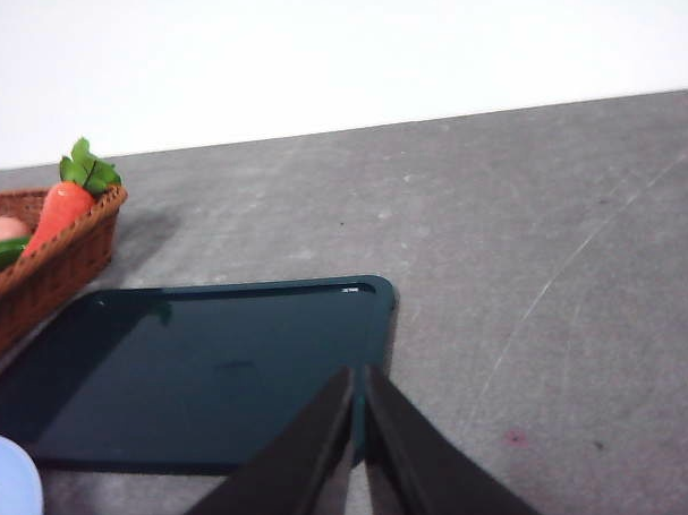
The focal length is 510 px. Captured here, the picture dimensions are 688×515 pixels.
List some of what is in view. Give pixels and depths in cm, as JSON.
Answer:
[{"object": "black tray", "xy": [200, 372], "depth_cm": 32.8}]

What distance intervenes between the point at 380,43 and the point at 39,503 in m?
0.588

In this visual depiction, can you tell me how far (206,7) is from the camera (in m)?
0.660

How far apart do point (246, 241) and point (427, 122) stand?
1.091 ft

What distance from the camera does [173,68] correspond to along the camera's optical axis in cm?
70.8

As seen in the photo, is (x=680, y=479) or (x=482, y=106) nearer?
(x=680, y=479)

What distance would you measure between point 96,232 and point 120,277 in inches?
1.75

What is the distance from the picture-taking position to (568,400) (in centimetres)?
26.0

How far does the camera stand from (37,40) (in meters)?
0.718

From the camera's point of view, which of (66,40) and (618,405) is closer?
(618,405)

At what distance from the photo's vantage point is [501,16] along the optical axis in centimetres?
60.6

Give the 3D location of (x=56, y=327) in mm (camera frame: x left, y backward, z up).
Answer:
(224, -405, -55)

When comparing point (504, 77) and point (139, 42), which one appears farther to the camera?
point (139, 42)

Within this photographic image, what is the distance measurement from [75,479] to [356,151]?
0.467 meters

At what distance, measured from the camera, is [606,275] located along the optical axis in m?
0.339

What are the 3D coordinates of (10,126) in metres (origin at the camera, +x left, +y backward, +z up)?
(0.509, -0.795, 0.201)

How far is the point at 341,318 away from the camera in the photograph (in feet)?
1.140

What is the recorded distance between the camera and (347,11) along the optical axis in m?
0.632
